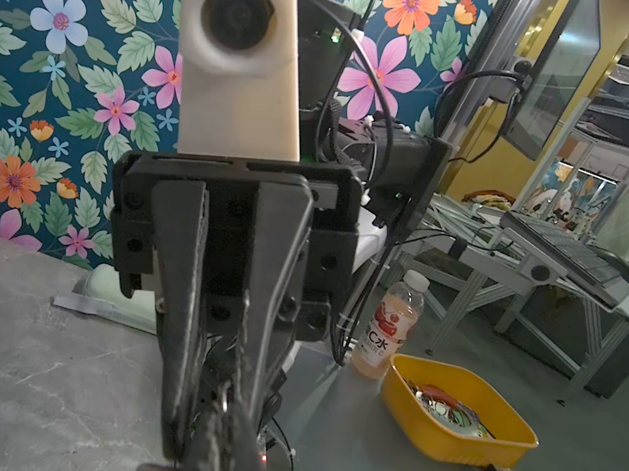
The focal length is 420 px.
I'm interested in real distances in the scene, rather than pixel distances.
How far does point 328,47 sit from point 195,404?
181mm

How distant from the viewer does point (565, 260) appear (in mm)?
597

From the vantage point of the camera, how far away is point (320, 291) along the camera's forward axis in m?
0.19

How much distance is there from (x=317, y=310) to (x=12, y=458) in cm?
38.7

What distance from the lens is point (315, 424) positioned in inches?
25.68

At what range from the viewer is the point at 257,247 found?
13.4cm

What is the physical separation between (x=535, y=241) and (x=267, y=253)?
55.8cm

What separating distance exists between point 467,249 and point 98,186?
0.65m

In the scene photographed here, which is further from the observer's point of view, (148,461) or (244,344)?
(148,461)

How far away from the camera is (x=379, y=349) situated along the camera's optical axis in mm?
813

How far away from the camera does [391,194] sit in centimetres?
51.2

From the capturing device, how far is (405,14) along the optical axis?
0.68 metres

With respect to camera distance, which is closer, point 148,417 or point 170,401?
point 170,401

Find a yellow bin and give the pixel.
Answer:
[456, 416]

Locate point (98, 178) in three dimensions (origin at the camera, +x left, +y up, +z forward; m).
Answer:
(0.375, 0.091, 0.667)

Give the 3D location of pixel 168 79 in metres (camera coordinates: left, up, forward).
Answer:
(0.238, 0.237, 0.633)

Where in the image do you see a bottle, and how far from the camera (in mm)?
(388, 324), 803 mm

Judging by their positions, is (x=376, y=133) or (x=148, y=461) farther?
(x=148, y=461)

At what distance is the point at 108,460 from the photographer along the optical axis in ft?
1.42
